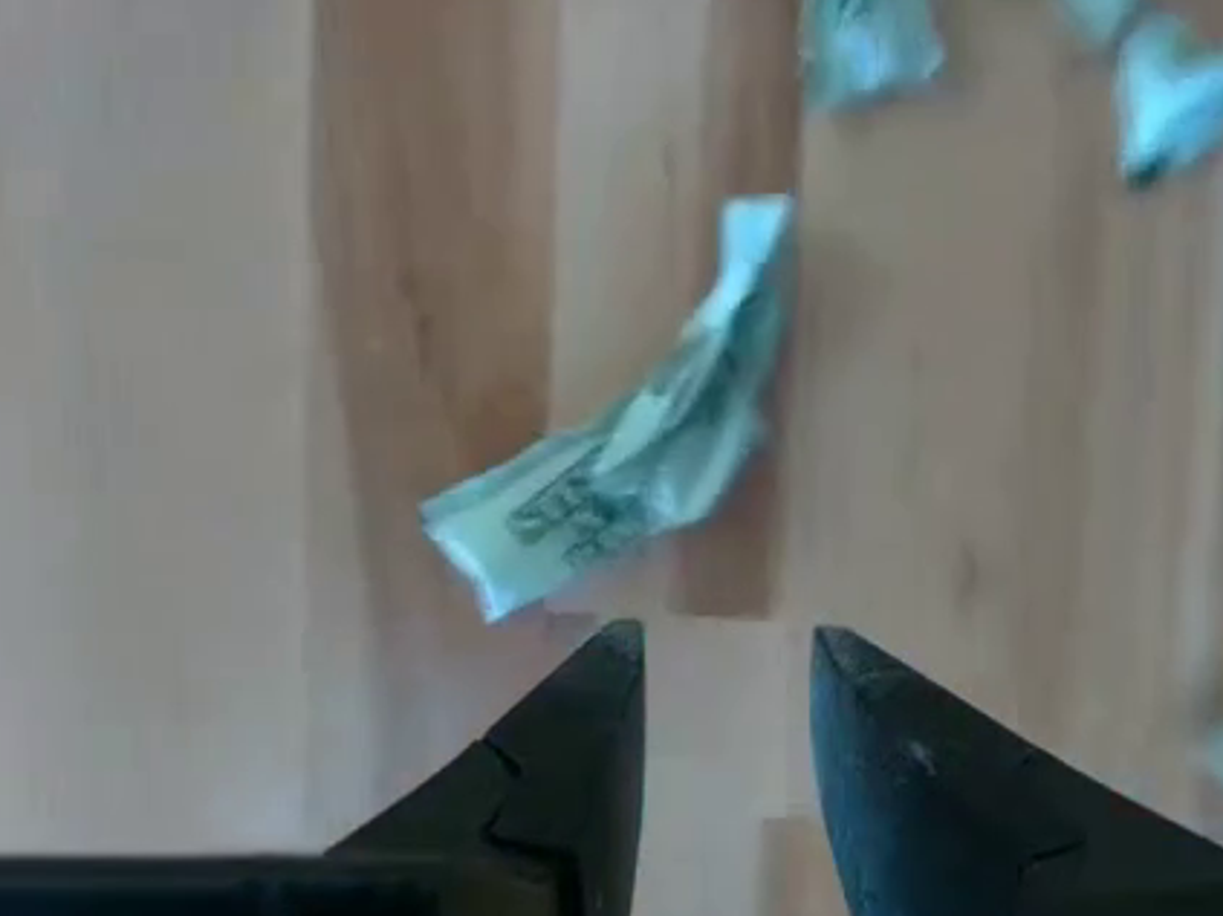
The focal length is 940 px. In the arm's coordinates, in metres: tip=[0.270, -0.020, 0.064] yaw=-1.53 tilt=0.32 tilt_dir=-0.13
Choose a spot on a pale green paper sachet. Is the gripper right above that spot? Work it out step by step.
Pale green paper sachet: pixel (625, 478)
Where the gripper would land: (687, 603)
Offset right in the picture ≈ -0.012 m
Offset up in the picture ≈ 0.025 m
Picture right, in the arm's axes = (cos(yaw), sin(yaw)) = (cos(-1.53), sin(-1.53)) = (0.041, -0.999)
Picture up, in the arm's axes = (-sin(yaw), cos(yaw)) = (0.999, 0.041)
Move = offset right · picture right + offset up · picture up = -0.012 · (0.041, -0.999) + 0.025 · (0.999, 0.041) = (0.024, 0.013) m
New position = tip + move = (0.270, -0.020) + (0.024, 0.013) = (0.294, -0.007) m
Distance to move = √(0.024² + 0.013²) = 0.027 m
Lined up (within 0.02 m)? 0.027 ≥ 0.02, so no
